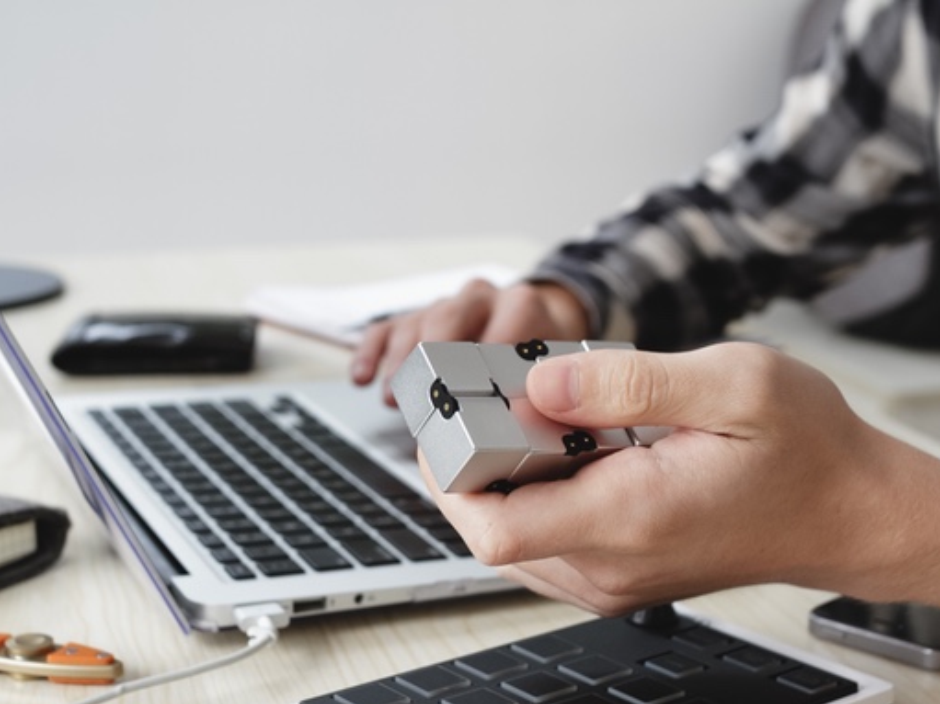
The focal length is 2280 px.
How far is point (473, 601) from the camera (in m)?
0.820
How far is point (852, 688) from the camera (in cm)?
71.1
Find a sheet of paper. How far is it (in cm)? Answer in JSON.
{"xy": [363, 300], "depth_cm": 124.5}
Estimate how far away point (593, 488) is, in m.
0.673
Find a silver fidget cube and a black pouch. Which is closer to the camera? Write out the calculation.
Silver fidget cube: pixel (495, 414), depth ~ 65.0 cm
Black pouch: pixel (157, 344), depth ~ 114.7 cm
Comparison: 65.0 < 114.7
Answer: silver fidget cube
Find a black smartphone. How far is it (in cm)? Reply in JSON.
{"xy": [904, 631], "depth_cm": 77.5}
